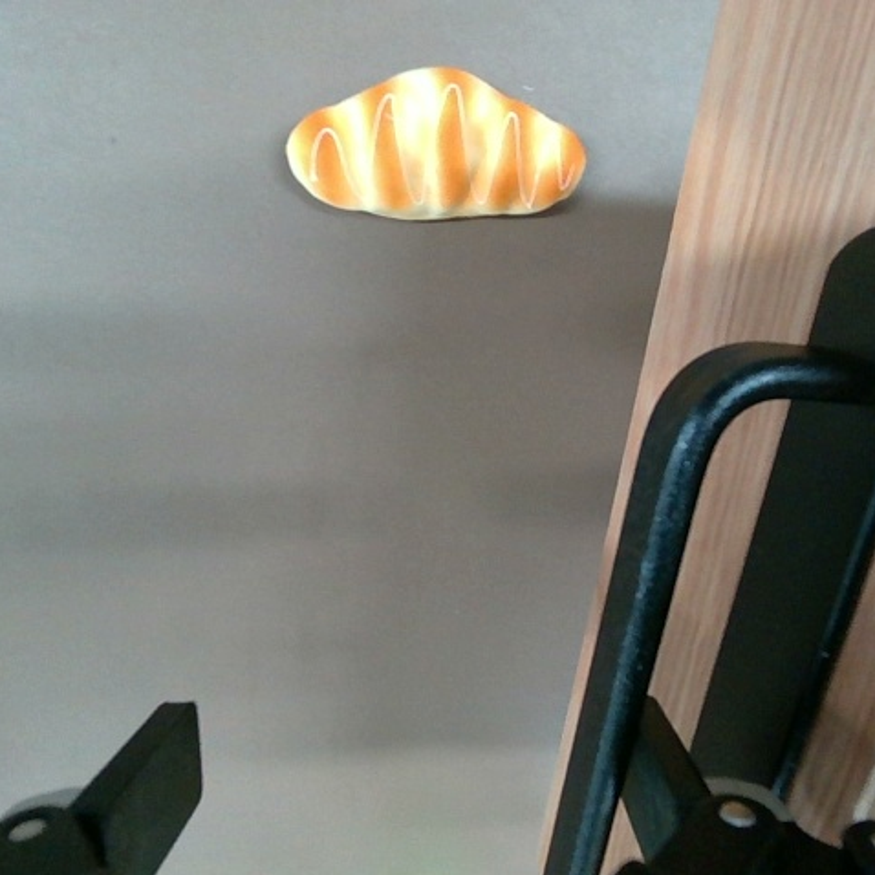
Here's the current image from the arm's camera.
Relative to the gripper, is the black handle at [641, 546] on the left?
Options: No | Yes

No

